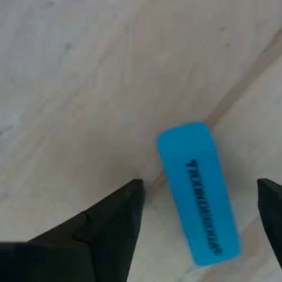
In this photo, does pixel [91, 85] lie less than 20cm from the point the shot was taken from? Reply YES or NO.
YES
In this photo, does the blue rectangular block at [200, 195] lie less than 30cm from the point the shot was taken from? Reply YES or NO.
YES
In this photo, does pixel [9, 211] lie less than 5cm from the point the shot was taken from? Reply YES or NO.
NO
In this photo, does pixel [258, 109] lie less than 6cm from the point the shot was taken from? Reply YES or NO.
NO
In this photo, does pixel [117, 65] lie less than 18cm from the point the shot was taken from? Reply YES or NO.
YES
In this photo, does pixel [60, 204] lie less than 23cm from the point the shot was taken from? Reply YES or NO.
YES
